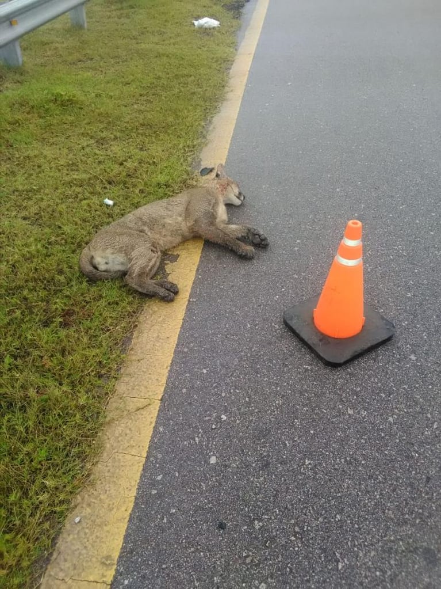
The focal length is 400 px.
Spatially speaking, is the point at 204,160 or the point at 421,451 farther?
the point at 204,160

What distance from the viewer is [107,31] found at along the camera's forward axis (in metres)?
9.38

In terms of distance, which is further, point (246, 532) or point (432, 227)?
point (432, 227)

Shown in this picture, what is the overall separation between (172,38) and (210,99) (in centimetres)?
327

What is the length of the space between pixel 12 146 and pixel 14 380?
3.98 m

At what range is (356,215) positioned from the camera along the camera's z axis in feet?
13.8

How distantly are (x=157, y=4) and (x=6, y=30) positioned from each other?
5828 millimetres

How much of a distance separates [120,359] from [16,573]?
1.34m

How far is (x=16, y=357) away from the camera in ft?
9.61

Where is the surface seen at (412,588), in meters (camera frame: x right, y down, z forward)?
(0.87, 1.33, 1.83)

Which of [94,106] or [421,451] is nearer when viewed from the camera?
[421,451]

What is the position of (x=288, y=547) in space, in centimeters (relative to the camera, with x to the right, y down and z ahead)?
(33, 124, 199)

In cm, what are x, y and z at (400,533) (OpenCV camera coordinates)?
(89, 118, 200)

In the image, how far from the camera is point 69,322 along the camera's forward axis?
3.19 meters

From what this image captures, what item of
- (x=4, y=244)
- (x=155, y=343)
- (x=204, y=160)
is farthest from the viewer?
(x=204, y=160)

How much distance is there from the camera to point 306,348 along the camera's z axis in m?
2.93

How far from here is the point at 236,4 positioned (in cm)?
1122

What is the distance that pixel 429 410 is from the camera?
98.2 inches

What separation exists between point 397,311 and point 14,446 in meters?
2.80

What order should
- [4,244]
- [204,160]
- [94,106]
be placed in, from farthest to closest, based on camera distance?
[94,106], [204,160], [4,244]

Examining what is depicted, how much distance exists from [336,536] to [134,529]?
102 cm

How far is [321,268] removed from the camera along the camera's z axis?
3.61 meters

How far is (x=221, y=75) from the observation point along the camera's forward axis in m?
7.36
